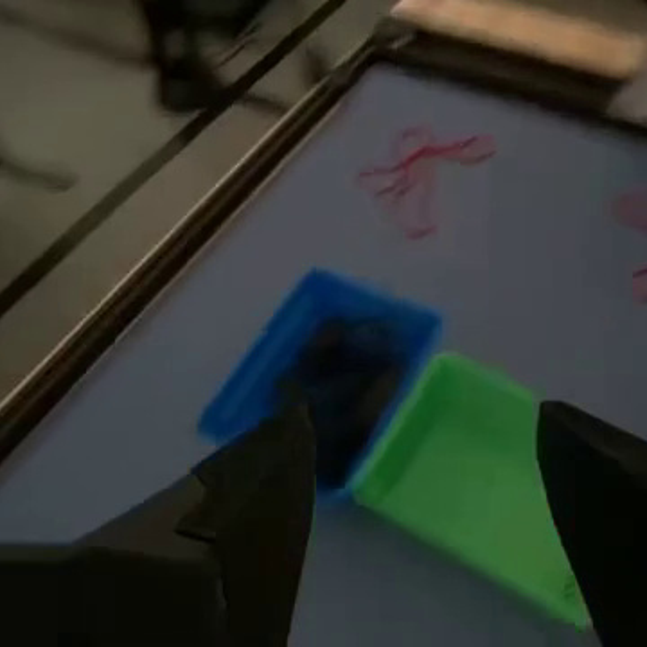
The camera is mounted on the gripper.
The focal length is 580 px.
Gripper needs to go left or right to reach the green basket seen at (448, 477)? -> right
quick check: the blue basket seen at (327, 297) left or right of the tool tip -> left
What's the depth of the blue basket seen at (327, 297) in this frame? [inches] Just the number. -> 18.0
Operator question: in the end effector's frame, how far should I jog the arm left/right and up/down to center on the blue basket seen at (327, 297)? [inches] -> left by 2.0; down by 3.0
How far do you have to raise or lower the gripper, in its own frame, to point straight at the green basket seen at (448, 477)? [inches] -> down by 7.2
